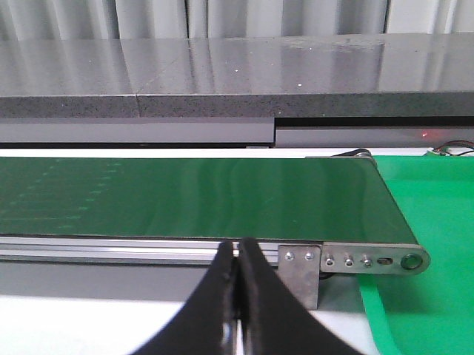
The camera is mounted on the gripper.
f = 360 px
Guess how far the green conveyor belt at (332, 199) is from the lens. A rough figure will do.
343 millimetres.
